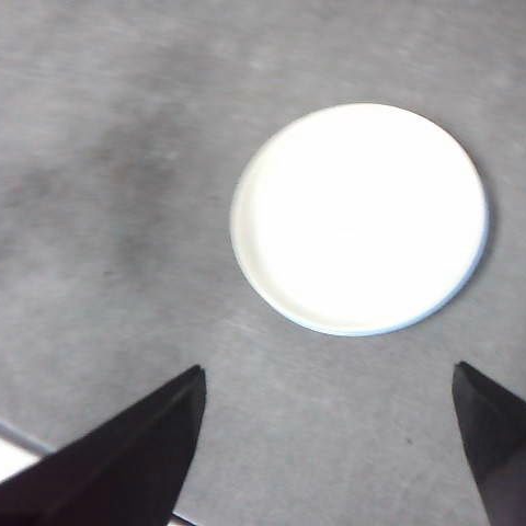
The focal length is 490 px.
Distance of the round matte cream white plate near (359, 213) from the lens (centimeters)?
The round matte cream white plate near (359, 213) sits about 43.1 cm away.

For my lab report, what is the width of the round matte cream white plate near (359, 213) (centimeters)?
The round matte cream white plate near (359, 213): about 20.5 cm.

